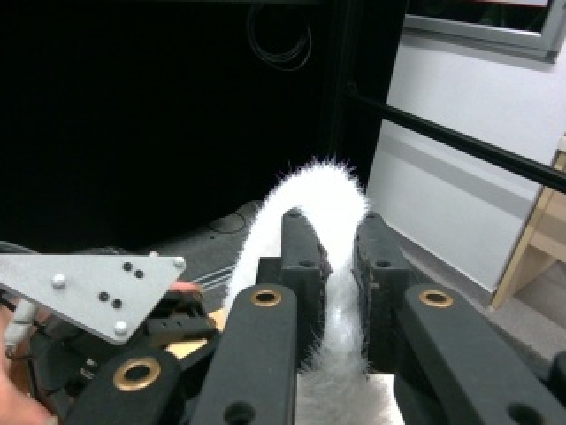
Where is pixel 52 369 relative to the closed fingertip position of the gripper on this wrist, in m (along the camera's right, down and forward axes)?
(-0.133, 0.073, 0.090)

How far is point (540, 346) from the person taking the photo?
132.5cm

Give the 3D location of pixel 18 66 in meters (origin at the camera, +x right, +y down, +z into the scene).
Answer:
(-0.705, -0.390, 1.042)

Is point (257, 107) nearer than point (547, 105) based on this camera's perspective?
No

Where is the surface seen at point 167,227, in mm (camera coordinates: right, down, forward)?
(-498, 65, 1673)

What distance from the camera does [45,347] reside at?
206mm

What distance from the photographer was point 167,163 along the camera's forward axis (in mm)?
1490

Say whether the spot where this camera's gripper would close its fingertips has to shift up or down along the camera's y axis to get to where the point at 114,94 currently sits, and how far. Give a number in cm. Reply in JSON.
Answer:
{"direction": "up", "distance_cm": 38.2}

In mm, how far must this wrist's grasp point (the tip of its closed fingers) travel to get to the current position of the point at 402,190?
1663

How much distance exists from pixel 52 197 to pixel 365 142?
1099mm

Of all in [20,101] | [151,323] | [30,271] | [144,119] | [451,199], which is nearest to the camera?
[30,271]

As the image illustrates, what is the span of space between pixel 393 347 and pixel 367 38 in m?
1.373

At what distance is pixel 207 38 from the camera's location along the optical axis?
1.299 meters

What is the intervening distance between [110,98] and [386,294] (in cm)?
134.1

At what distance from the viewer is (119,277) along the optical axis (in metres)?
0.197

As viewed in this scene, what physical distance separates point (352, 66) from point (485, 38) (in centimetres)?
43.1

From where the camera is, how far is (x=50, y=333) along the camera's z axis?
0.200m

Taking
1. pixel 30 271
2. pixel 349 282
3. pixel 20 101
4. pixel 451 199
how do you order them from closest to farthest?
pixel 349 282 → pixel 30 271 → pixel 20 101 → pixel 451 199

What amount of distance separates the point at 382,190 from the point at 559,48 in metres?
0.877

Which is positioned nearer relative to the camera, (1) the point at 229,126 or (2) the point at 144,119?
(2) the point at 144,119

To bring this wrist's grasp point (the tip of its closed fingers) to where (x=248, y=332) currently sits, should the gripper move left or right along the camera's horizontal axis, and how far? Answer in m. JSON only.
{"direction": "left", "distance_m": 0.018}

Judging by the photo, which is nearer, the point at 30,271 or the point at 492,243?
the point at 30,271

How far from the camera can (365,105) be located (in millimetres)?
1339

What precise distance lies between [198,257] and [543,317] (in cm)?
142.7

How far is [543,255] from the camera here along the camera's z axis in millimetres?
1530

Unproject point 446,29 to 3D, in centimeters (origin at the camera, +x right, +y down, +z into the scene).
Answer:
(56.9, -63.6, 130.7)

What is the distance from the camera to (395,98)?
1.575 metres
